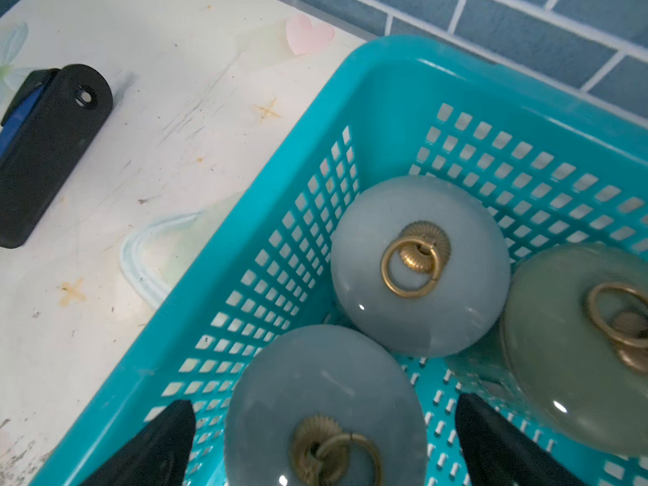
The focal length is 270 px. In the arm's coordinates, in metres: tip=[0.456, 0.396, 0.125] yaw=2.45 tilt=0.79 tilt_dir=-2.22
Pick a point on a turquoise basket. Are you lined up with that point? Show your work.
Turquoise basket: pixel (571, 176)
Where the gripper would land if lowered straight down: (317, 400)
Error right in the image ≈ 0.127 m
Error up in the image ≈ 0.095 m
Image right, in the arm's axes = (cos(yaw), sin(yaw)) = (cos(2.45), sin(2.45)) = (-0.770, 0.638)
Image up, in the arm's axes = (-sin(yaw), cos(yaw)) = (-0.638, -0.770)
Move = error right · image right + error up · image up = 0.127 · (-0.770, 0.638) + 0.095 · (-0.638, -0.770) = (-0.158, 0.008) m
New position = tip + move = (0.456, 0.396) + (-0.158, 0.008) = (0.298, 0.404) m
Distance to move = √((-0.158)² + 0.008²) = 0.158 m
Lined up (within 0.02 m)? 0.158 ≥ 0.02, so no
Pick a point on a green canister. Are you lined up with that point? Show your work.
Green canister: pixel (590, 357)
Where the gripper would land if lowered straight down: (317, 400)
Error right in the image ≈ 0.107 m
Error up in the image ≈ 0.015 m
Image right, in the arm's axes = (cos(yaw), sin(yaw)) = (cos(2.45), sin(2.45)) = (-0.770, 0.638)
Image up, in the arm's axes = (-sin(yaw), cos(yaw)) = (-0.638, -0.770)
Move = error right · image right + error up · image up = 0.107 · (-0.770, 0.638) + 0.015 · (-0.638, -0.770) = (-0.092, 0.057) m
New position = tip + move = (0.456, 0.396) + (-0.092, 0.057) = (0.364, 0.453) m
Distance to move = √((-0.092)² + 0.057²) = 0.108 m
Lined up (within 0.02 m)? 0.108 ≥ 0.02, so no
